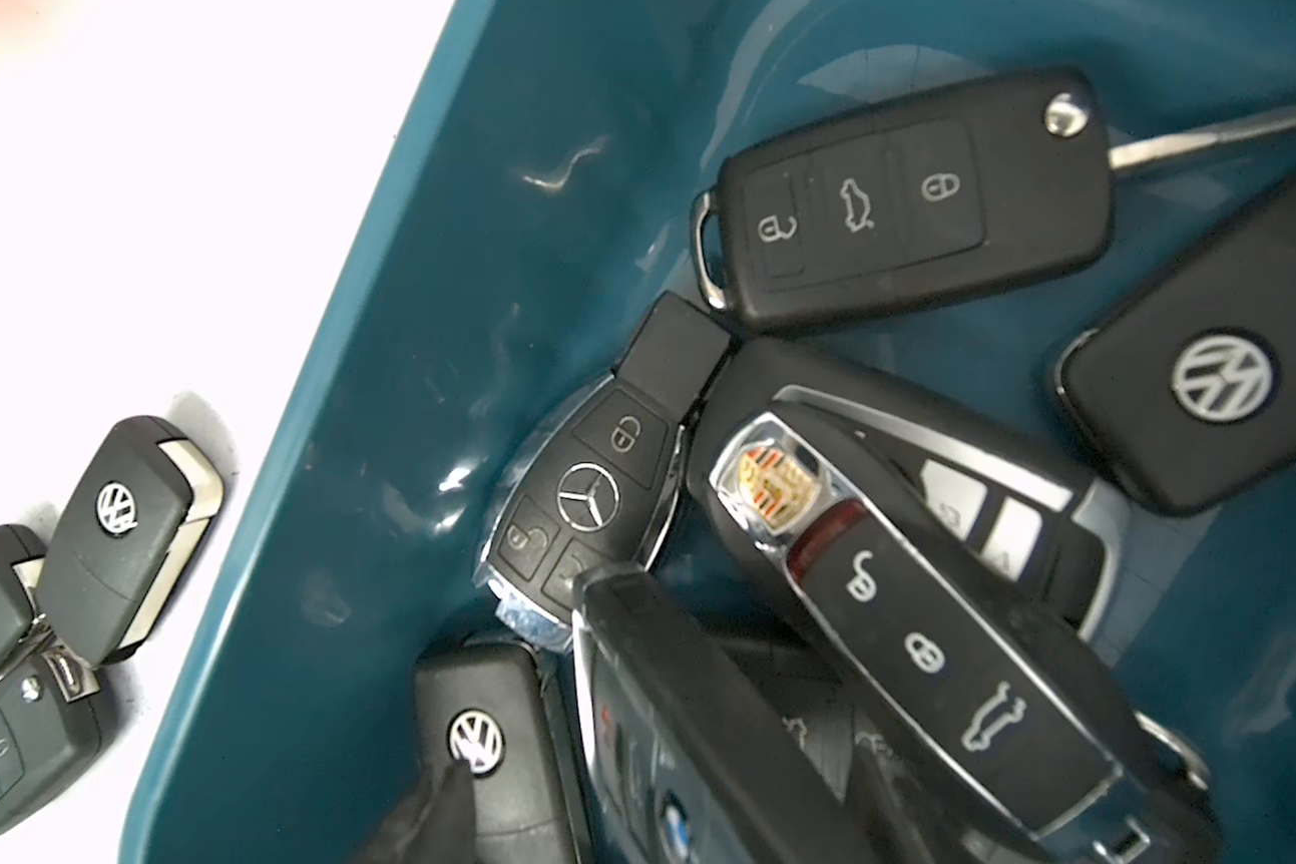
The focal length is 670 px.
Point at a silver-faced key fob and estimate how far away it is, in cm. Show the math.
Pixel: (146, 500)
Edges: (65, 643), (183, 434)
Size in pixels = √((183 − 65)² + (643 − 434)²) = 240 px
Real size ≈ 6.3 cm
Depth = focal length × real size ÷ size in pixels = 670 × 6.3 ÷ 240 = 17.6 cm
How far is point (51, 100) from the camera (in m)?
0.197
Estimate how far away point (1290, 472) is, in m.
0.115
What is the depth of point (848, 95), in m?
0.133
